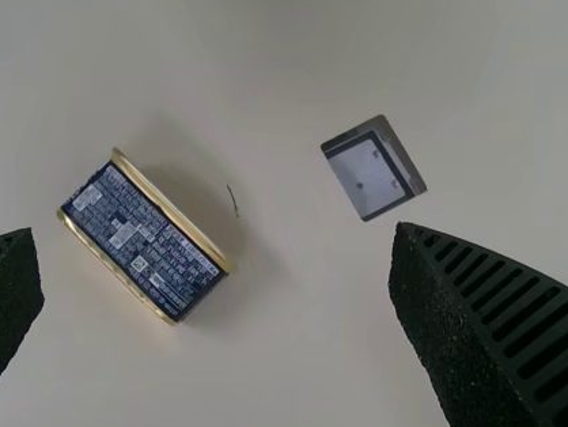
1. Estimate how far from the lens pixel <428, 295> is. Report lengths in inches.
4.3 in
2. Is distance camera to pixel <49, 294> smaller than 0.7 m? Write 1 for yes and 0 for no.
1
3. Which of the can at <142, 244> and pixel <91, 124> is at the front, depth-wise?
The can at <142, 244>
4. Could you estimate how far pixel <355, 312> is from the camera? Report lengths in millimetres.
345 mm
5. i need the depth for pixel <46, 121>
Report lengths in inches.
13.9 in
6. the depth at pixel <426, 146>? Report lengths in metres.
0.379 m
